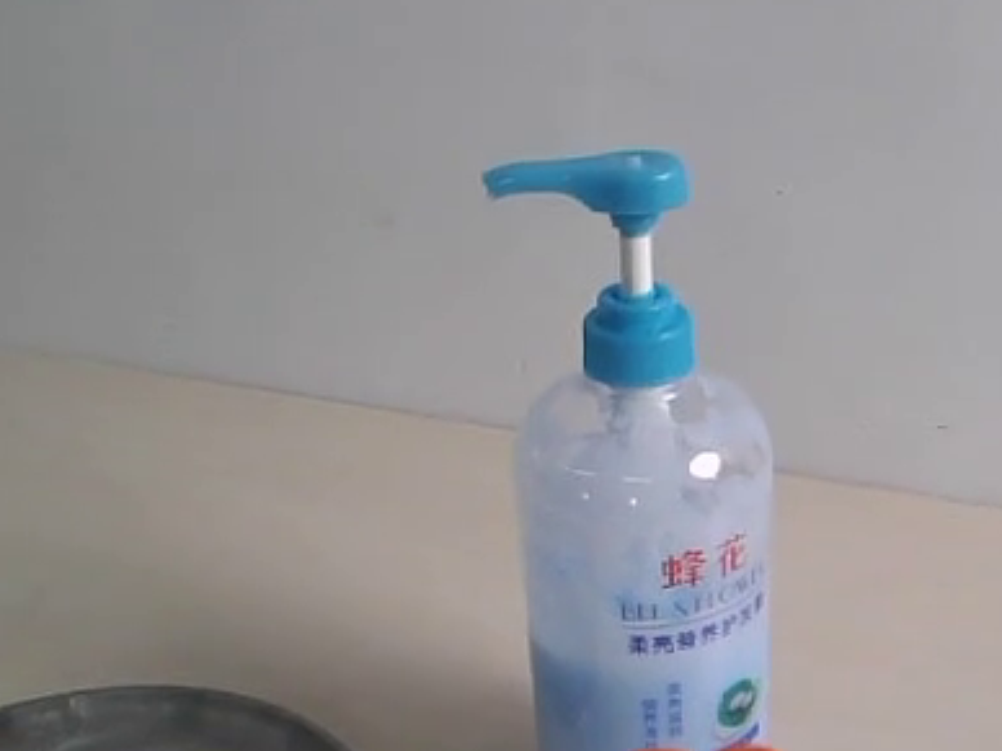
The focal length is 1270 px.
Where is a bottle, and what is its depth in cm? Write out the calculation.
Position in the image: (646, 470)
Edges: (520, 505), (770, 481)
Size in pixels = sqrt((770 - 520)^2 + (505 - 481)^2) = 251 px
Physical size: about 8.2 cm
Distance = focal length * physical size / size in pixels = 1270 * 8.2 / 251 = 41.5 cm
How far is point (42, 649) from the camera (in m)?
0.610
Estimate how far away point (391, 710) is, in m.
0.564
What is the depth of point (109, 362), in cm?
88.3
